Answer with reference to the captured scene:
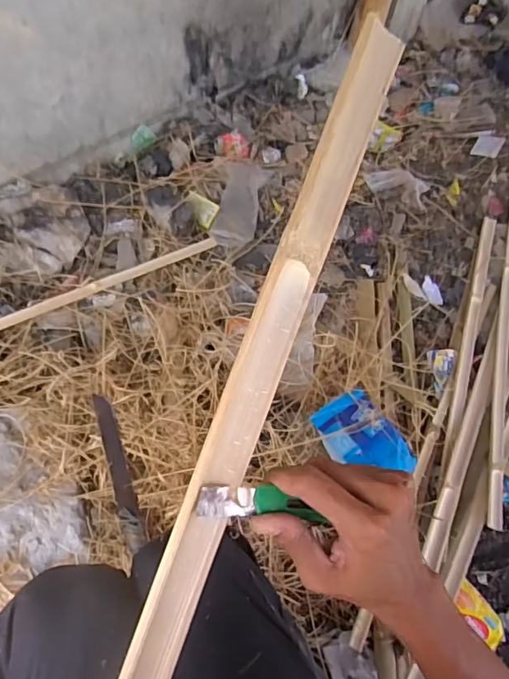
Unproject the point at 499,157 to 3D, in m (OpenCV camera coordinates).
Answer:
(0.651, -0.465, 1.464)

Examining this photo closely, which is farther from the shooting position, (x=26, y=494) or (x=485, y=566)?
(x=485, y=566)

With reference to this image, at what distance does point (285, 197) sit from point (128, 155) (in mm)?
402

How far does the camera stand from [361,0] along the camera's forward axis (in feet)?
5.075

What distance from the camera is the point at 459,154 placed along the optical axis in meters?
1.472

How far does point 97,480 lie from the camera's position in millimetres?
801

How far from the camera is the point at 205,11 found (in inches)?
49.71

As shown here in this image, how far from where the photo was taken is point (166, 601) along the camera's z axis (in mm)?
279

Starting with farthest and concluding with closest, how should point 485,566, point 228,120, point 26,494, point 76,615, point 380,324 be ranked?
point 228,120 → point 380,324 → point 485,566 → point 26,494 → point 76,615

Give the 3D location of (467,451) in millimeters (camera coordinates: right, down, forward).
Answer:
(400, 220, 951)

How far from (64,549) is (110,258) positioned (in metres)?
0.661

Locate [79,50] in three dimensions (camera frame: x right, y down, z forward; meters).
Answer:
(-0.352, -0.559, 1.100)

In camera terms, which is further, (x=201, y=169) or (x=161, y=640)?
(x=201, y=169)

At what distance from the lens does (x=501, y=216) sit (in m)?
1.372

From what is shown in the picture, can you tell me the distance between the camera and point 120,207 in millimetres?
1256

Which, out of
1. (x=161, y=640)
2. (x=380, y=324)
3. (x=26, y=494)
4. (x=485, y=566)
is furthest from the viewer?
(x=380, y=324)

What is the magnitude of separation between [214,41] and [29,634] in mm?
1340

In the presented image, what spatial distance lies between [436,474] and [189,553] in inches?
30.59

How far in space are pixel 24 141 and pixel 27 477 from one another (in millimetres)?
748

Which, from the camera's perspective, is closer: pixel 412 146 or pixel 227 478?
pixel 227 478

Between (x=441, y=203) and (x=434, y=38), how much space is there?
2.221 ft

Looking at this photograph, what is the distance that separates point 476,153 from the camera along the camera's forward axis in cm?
148.2

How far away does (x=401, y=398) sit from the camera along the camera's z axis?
1.009 meters
